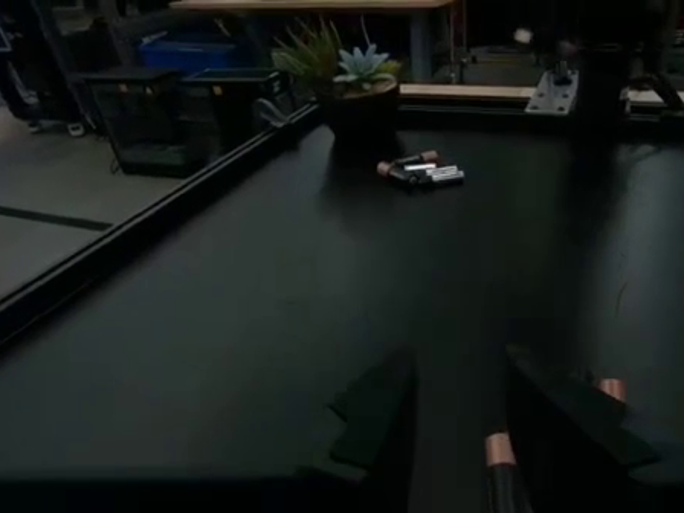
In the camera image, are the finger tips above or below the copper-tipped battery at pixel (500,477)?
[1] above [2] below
1
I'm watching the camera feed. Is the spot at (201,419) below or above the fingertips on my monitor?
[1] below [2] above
1
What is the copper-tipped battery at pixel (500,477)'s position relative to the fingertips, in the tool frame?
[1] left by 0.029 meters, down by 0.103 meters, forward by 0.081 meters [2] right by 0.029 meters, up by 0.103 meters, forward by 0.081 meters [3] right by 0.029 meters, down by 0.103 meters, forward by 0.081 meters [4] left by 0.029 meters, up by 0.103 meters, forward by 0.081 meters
3
